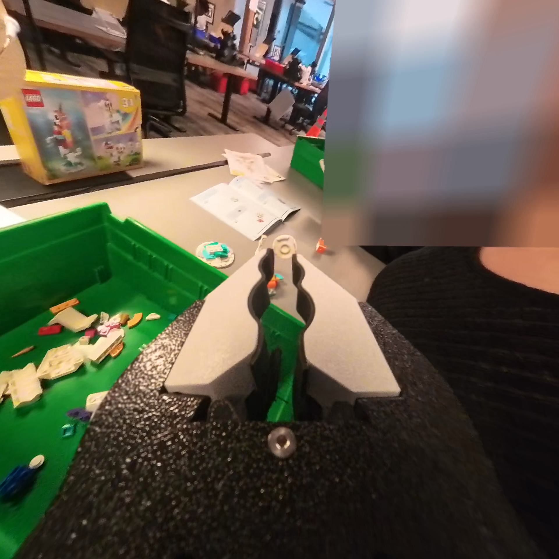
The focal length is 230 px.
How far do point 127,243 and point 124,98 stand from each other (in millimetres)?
331

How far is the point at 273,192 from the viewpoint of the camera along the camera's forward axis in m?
0.67

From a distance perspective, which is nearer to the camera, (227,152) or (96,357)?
(96,357)

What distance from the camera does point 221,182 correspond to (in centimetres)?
60.3

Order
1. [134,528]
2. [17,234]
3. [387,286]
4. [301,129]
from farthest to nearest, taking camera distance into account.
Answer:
[301,129] → [387,286] → [17,234] → [134,528]

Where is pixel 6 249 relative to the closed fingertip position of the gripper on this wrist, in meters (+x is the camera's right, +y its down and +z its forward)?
(-0.233, -0.010, 0.048)

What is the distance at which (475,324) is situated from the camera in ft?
0.88

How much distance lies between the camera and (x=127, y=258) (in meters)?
0.28

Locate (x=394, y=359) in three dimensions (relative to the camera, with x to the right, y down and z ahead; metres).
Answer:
(0.035, 0.025, 0.072)

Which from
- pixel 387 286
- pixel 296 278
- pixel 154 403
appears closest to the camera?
pixel 154 403

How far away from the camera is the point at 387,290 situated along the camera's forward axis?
41.7 centimetres

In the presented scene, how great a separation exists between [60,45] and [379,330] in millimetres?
2684

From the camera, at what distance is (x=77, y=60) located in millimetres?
3189

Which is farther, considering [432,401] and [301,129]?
[301,129]

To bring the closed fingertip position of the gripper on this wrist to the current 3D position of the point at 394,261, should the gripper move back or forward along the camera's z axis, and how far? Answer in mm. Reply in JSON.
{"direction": "forward", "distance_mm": 313}

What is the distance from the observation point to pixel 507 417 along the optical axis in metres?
0.22

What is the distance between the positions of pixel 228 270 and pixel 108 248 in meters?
0.17

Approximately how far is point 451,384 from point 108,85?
669mm

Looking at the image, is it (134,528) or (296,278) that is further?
(296,278)

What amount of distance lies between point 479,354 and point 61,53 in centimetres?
521.1

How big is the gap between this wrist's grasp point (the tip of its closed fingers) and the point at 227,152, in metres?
0.73

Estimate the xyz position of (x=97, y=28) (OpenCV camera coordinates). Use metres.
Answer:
(-1.367, -1.891, 1.764)

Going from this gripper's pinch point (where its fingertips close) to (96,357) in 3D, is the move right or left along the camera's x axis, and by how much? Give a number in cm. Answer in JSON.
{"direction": "left", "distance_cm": 18.2}

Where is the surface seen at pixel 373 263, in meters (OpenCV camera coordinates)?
(0.237, -0.039, 0.588)

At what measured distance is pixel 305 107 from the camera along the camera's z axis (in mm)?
4400

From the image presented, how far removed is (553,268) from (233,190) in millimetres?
549

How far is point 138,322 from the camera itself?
0.28 metres
